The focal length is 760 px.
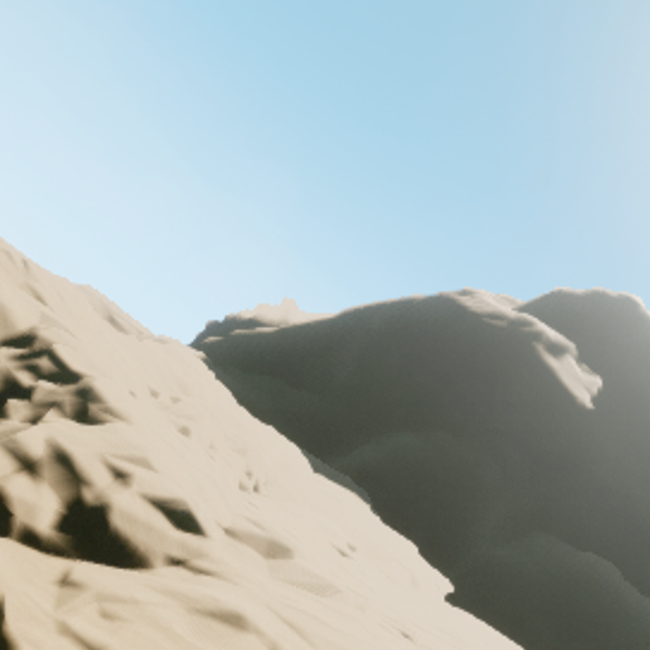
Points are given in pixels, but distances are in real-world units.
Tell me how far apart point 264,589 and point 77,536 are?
9.99 ft

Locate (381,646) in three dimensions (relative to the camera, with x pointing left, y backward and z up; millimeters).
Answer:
(-1030, -12708, -5260)

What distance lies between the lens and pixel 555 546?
4024cm

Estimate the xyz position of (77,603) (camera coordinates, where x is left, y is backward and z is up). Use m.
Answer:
(2.96, -10.54, -3.50)

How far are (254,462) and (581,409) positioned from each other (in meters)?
30.8

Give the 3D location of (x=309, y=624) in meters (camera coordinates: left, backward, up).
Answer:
(0.11, -12.23, -4.64)

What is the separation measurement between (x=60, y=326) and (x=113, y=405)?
325cm

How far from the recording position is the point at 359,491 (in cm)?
3385

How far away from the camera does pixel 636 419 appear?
50.8 meters

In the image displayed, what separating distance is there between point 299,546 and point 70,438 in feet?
16.0

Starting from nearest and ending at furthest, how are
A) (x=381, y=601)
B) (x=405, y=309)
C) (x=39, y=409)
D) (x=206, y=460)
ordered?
(x=39, y=409), (x=381, y=601), (x=206, y=460), (x=405, y=309)

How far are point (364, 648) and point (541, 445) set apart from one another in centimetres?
3589

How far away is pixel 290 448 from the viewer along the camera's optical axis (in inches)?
1153

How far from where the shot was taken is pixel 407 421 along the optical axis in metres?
45.4

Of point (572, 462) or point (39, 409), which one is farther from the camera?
point (572, 462)

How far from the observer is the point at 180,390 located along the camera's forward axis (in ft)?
76.4

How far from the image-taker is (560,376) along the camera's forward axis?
4586 centimetres

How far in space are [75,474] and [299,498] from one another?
422 inches

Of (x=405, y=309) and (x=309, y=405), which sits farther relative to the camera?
(x=405, y=309)

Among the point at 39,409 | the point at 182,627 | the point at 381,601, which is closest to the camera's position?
the point at 182,627

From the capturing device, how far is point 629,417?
50102mm

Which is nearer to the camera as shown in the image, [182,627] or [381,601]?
[182,627]

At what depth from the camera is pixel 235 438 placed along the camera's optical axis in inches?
814
